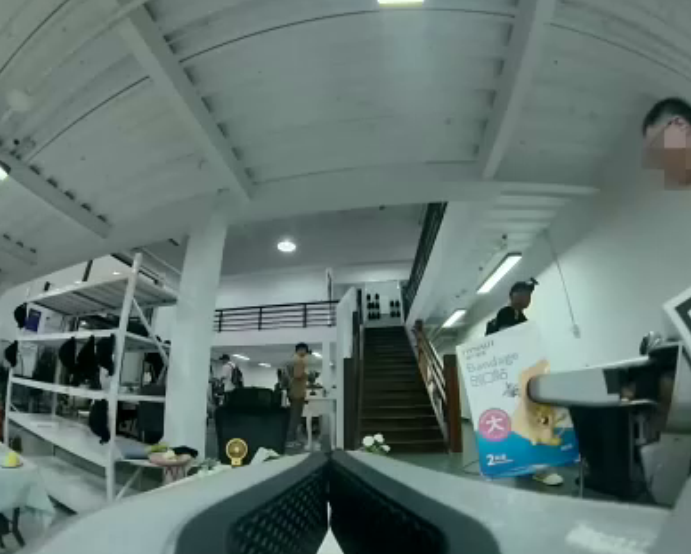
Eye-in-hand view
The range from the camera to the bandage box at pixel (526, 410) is 0.20 meters.
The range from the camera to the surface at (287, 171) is 2.31 meters.
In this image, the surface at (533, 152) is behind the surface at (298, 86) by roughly 0.45 meters.
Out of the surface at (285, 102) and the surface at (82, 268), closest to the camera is the surface at (285, 102).
